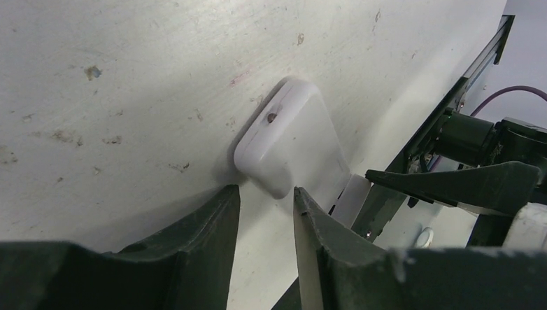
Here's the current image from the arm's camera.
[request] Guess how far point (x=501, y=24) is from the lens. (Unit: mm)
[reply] Roughly 523 mm.
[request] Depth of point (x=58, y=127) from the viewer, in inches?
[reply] Roughly 3.4 in from the viewpoint.
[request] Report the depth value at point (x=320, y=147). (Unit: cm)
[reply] Estimated at 16.5 cm.
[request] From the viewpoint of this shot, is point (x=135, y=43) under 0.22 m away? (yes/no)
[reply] yes
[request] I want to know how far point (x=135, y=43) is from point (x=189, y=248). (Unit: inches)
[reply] I get 2.5 in.
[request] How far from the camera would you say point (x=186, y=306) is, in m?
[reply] Looks like 0.062 m.
